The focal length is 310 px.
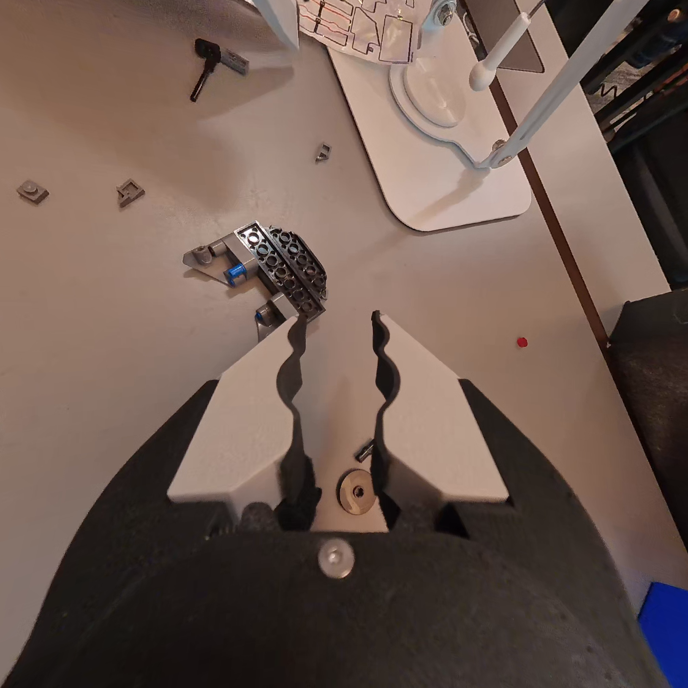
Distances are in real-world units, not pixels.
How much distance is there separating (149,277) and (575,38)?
204.5cm

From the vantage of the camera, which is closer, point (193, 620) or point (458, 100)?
point (193, 620)

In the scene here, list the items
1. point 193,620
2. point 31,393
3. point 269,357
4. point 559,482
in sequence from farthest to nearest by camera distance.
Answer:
point 31,393
point 269,357
point 559,482
point 193,620

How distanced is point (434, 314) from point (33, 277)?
0.743 feet

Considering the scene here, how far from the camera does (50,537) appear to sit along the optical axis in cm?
12.3

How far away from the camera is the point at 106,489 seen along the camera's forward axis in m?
0.06

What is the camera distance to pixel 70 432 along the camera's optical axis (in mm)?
132

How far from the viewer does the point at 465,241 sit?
25.3 centimetres

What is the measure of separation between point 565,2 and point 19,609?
2.13 meters

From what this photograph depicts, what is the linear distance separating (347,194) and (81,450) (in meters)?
0.21

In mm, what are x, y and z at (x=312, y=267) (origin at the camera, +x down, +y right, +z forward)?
(-46, -19, 182)

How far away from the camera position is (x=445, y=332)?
22.6 cm

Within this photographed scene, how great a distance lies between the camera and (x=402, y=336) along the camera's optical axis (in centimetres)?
11.4

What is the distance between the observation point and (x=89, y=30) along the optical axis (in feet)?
0.56

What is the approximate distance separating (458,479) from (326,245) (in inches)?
6.67

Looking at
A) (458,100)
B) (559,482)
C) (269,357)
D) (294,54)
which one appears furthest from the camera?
(458,100)

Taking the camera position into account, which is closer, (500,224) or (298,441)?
(298,441)

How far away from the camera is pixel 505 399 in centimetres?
23.4

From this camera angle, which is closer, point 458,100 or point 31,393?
point 31,393

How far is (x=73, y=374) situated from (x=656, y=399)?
42.3cm

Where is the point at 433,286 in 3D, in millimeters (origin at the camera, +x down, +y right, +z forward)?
(-43, 67, 230)

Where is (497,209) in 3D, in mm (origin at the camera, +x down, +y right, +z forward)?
(-118, 135, 271)

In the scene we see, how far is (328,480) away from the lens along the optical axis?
0.563ft
